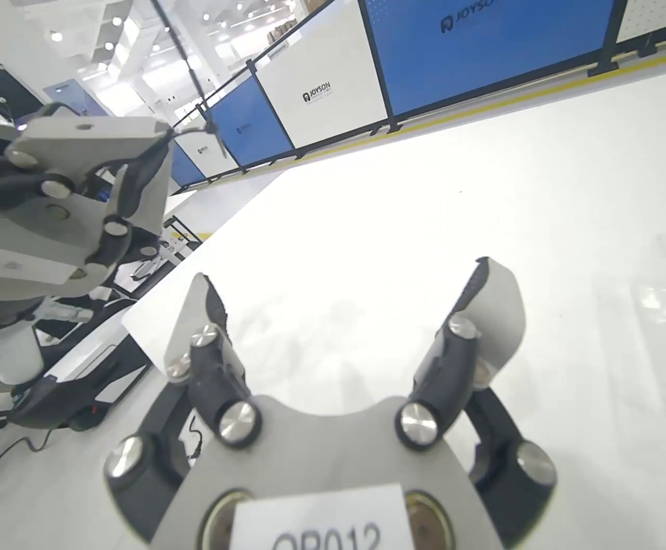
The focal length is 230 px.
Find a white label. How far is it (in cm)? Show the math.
Location: (368, 518)
Endpoints: (234, 516), (407, 516)
Apparent size = 407 - 234 = 173 px
Actual size ≈ 3.3 cm
Distance from the camera = focal length × actual size / apparent size = 230 × 3.3 / 173 = 4.4 cm
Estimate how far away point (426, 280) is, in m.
0.237
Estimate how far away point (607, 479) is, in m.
0.110
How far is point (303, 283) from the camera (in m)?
0.310
